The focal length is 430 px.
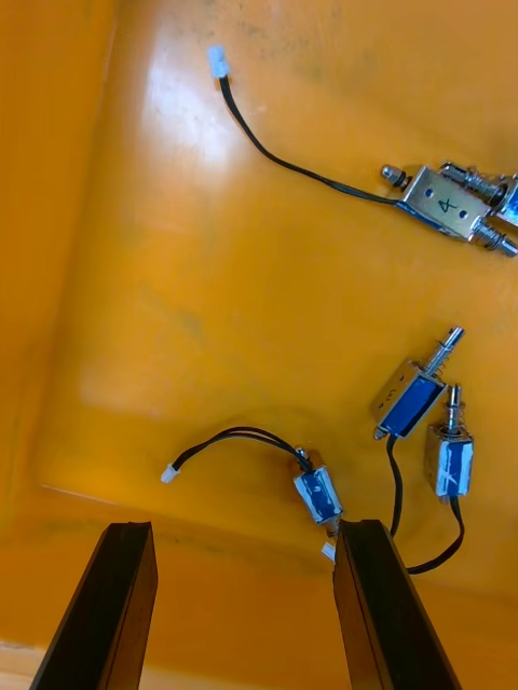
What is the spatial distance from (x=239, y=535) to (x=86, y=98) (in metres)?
0.198

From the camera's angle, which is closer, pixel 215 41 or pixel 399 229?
pixel 215 41

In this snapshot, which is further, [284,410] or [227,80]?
[284,410]

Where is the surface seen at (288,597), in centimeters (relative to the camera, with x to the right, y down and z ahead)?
(1.8, 12.0, 19.1)

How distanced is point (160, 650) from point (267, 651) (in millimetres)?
43

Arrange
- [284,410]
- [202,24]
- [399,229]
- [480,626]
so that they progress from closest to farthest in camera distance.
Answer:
1. [202,24]
2. [399,229]
3. [284,410]
4. [480,626]

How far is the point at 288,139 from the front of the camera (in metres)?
0.150

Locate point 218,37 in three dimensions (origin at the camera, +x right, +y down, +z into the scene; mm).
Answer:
(-10, -99, 139)

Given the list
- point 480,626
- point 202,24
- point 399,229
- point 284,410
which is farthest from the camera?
point 480,626

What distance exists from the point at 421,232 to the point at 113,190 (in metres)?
0.117

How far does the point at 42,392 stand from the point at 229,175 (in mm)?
119

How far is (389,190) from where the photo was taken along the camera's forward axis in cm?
15.6

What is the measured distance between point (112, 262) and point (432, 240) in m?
0.124

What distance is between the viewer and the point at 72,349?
17.5cm

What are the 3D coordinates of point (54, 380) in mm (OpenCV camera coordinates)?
(-83, 19, 180)

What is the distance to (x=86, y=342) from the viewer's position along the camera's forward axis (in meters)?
0.174

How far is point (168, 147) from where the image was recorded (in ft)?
0.491

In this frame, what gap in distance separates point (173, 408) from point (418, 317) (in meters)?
0.111

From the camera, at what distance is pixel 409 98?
0.481 ft

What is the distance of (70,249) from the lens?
0.528ft

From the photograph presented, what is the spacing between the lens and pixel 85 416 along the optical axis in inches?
7.34

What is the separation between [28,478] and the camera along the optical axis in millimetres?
193
